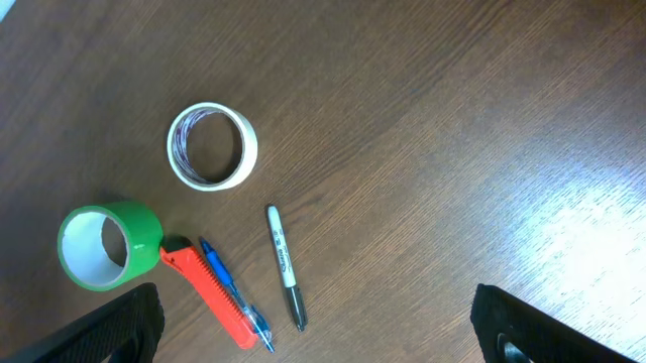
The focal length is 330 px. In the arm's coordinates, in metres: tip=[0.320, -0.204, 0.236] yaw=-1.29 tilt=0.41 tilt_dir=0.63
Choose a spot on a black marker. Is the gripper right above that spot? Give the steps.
Black marker: pixel (285, 264)
Where the gripper would land: (356, 204)
Gap right in the image ≈ -0.074 m
Gap up in the image ≈ -0.064 m
Image right, in the arm's axes = (cos(yaw), sin(yaw)) = (cos(-1.29), sin(-1.29)) = (0.277, -0.961)
Image up, in the arm's axes = (-sin(yaw), cos(yaw)) = (0.961, 0.277)
Move = gap right × image right + gap up × image up = -0.074 × (0.277, -0.961) + (-0.064) × (0.961, 0.277) = (-0.082, 0.053) m
Target = tip + move = (0.320, -0.204) + (-0.082, 0.053) = (0.238, -0.151) m
Length of the move = √((-0.082)² + 0.053²) = 0.098 m
Lined up (within 0.02 m)? 0.098 ≥ 0.02, so no
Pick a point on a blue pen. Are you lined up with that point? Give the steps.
Blue pen: pixel (234, 292)
Where the gripper would land: (356, 204)
Gap right in the image ≈ -0.131 m
Gap up in the image ≈ -0.100 m
Image right, in the arm's axes = (cos(yaw), sin(yaw)) = (cos(-1.29), sin(-1.29)) = (0.277, -0.961)
Image up, in the arm's axes = (-sin(yaw), cos(yaw)) = (0.961, 0.277)
Move = gap right × image right + gap up × image up = -0.131 × (0.277, -0.961) + (-0.100) × (0.961, 0.277) = (-0.132, 0.098) m
Target = tip + move = (0.320, -0.204) + (-0.132, 0.098) = (0.188, -0.106) m
Length of the move = √((-0.132)² + 0.098²) = 0.164 m
Lined up (within 0.02 m)? 0.164 ≥ 0.02, so no
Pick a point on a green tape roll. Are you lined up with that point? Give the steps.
Green tape roll: pixel (106, 245)
Where the gripper would land: (356, 204)
Gap right in the image ≈ -0.296 m
Gap up in the image ≈ -0.057 m
Image right, in the arm's axes = (cos(yaw), sin(yaw)) = (cos(-1.29), sin(-1.29)) = (0.277, -0.961)
Image up, in the arm's axes = (-sin(yaw), cos(yaw)) = (0.961, 0.277)
Move = gap right × image right + gap up × image up = -0.296 × (0.277, -0.961) + (-0.057) × (0.961, 0.277) = (-0.137, 0.269) m
Target = tip + move = (0.320, -0.204) + (-0.137, 0.269) = (0.183, 0.065) m
Length of the move = √((-0.137)² + 0.269²) = 0.302 m
Lined up (within 0.02 m)? 0.302 ≥ 0.02, so no
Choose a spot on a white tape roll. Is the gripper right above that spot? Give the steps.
White tape roll: pixel (211, 144)
Where the gripper would land: (356, 204)
Gap right in the image ≈ -0.159 m
Gap up in the image ≈ 0.062 m
Image right, in the arm's axes = (cos(yaw), sin(yaw)) = (cos(-1.29), sin(-1.29)) = (0.277, -0.961)
Image up, in the arm's axes = (-sin(yaw), cos(yaw)) = (0.961, 0.277)
Move = gap right × image right + gap up × image up = -0.159 × (0.277, -0.961) + 0.062 × (0.961, 0.277) = (0.016, 0.170) m
Target = tip + move = (0.320, -0.204) + (0.016, 0.170) = (0.336, -0.034) m
Length of the move = √(0.016² + 0.170²) = 0.171 m
Lined up (within 0.02 m)? 0.171 ≥ 0.02, so no
